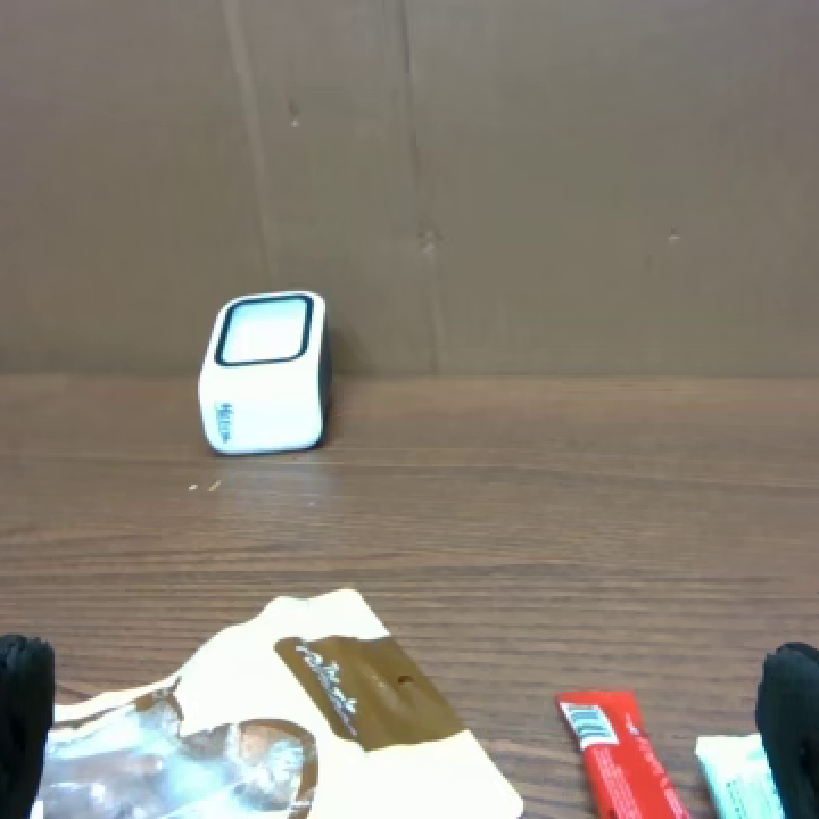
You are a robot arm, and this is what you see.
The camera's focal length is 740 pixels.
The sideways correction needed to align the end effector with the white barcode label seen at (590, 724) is 7.3 centimetres to the right.
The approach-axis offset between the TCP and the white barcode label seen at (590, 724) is 14.7 centimetres.
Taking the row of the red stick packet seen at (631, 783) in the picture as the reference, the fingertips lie above it.
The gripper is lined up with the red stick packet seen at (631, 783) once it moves 8.0 centimetres to the right and 16.4 centimetres down.
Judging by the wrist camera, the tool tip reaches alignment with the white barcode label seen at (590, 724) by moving down.
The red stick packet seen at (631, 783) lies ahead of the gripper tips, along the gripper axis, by 11.4 centimetres.
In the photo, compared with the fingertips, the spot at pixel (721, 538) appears higher.
